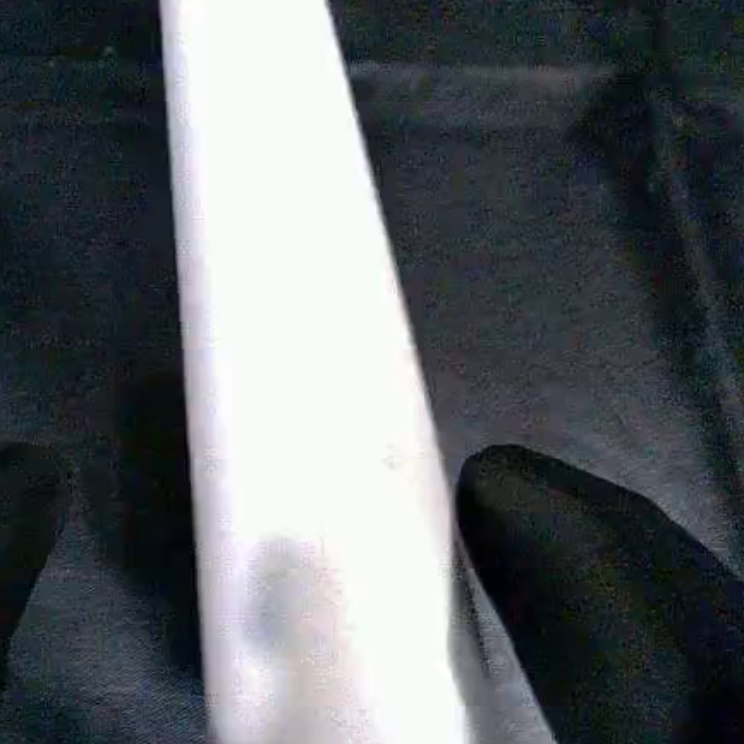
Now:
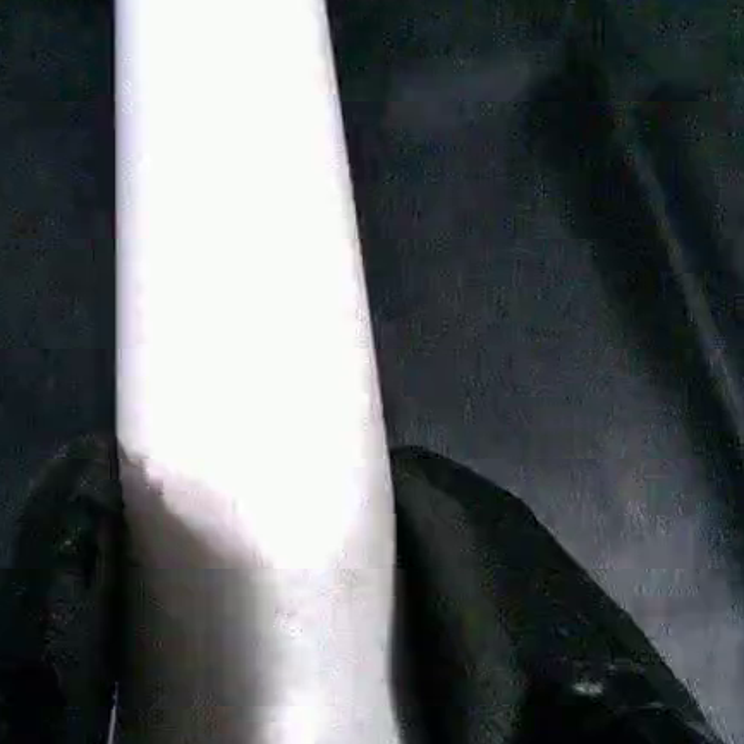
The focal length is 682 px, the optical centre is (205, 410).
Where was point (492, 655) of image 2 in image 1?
on the gripper
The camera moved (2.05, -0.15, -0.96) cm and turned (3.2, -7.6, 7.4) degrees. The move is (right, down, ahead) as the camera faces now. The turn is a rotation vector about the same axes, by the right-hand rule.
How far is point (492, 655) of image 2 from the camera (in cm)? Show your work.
Same point in image 1: it moves with the camera, so can't triangulate
Depth ≈ 6.8 cm
